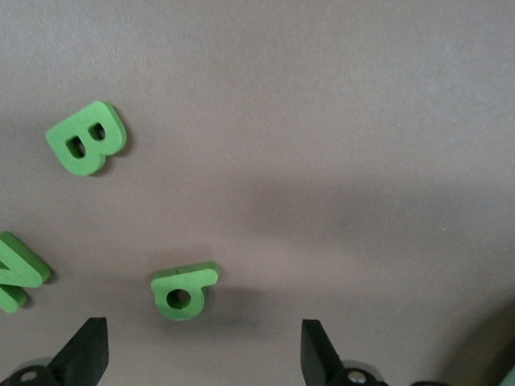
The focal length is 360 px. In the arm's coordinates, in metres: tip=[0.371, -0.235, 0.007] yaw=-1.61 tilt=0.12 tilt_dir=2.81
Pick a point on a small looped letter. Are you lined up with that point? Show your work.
Small looped letter: at (184, 290)
Spot straight below the gripper: (207, 321)
Error right in the image: about -0.012 m
Error up in the image: about 0.018 m
Image right, in the arm's axes = (cos(yaw), sin(yaw)) = (cos(-1.61), sin(-1.61)) = (-0.039, -0.999)
Image up, in the arm's axes = (-sin(yaw), cos(yaw)) = (0.999, -0.039)
Move = error right * image right + error up * image up = -0.012 * (-0.039, -0.999) + 0.018 * (0.999, -0.039) = (0.018, 0.011) m
Goal = tip + move = (0.371, -0.235) + (0.018, 0.011) = (0.389, -0.224) m
Distance to move = sqrt(0.018^2 + 0.011^2) = 0.021 m
Lined up (within 0.02 m)? 0.021 >= 0.02, so no
